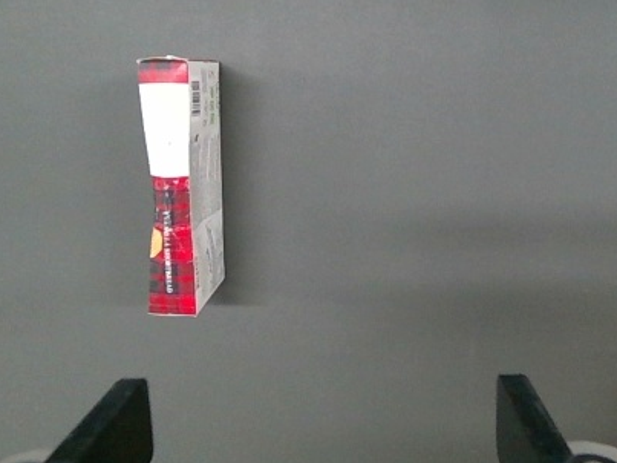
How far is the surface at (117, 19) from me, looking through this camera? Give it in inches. about 20.4 inches
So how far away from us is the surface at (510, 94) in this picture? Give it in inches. about 19.9 inches
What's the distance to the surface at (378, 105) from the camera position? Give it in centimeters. about 52.1 centimeters
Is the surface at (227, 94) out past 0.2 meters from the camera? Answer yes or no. yes
